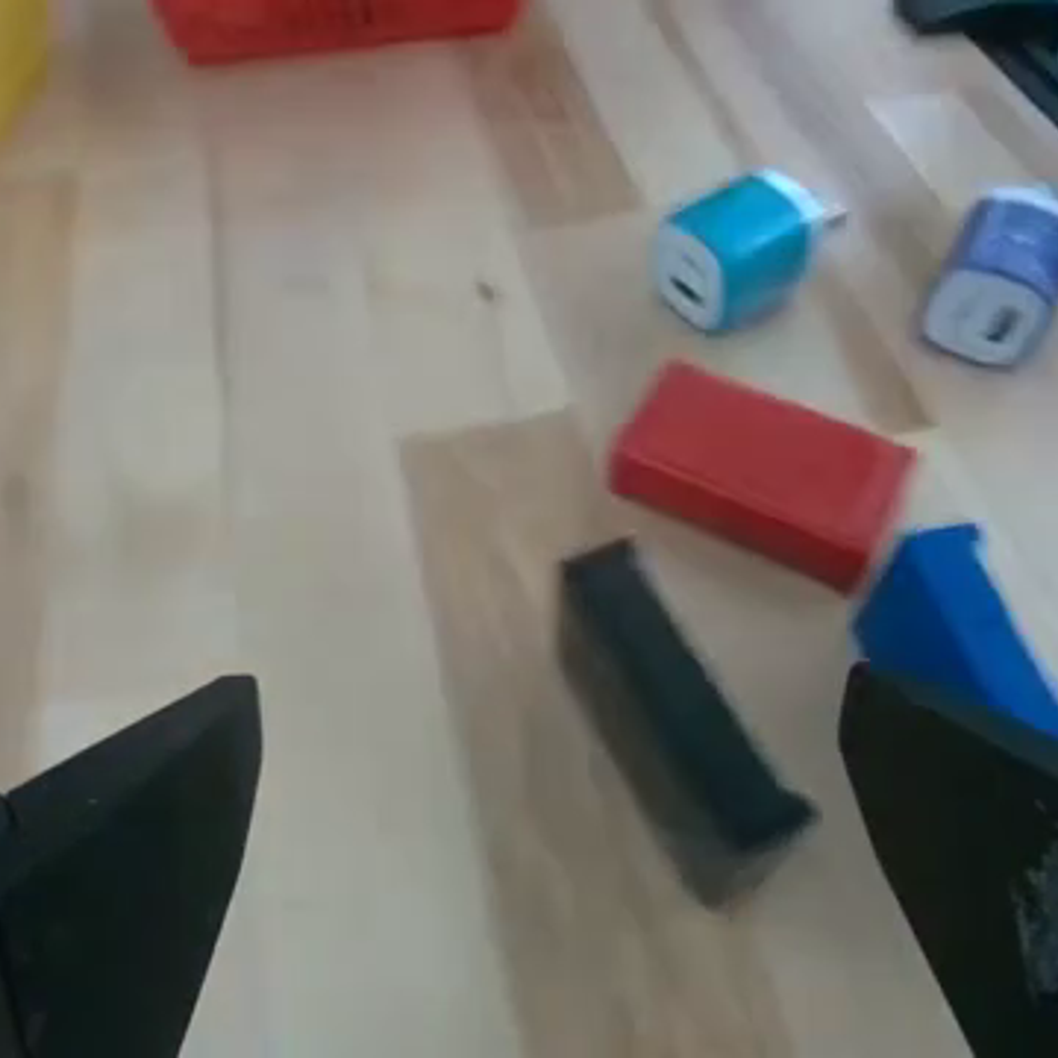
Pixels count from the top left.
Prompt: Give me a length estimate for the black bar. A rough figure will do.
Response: about 6 cm

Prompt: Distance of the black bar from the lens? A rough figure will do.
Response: about 16 cm

